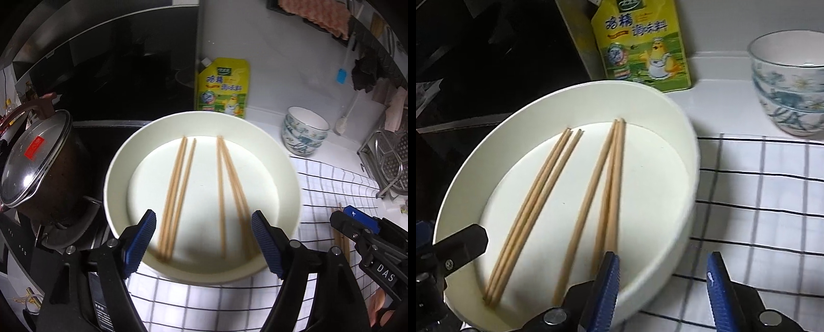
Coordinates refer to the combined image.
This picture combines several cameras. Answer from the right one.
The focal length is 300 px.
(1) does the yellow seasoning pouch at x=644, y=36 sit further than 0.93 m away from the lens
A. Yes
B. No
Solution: B.
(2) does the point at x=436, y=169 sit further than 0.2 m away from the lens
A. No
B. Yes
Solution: B.
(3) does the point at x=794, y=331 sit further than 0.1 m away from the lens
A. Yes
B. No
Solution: B.
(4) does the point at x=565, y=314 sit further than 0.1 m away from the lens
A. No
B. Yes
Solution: A.
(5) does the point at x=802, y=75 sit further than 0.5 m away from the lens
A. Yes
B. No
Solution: B.
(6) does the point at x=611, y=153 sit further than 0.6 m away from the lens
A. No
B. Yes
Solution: A.
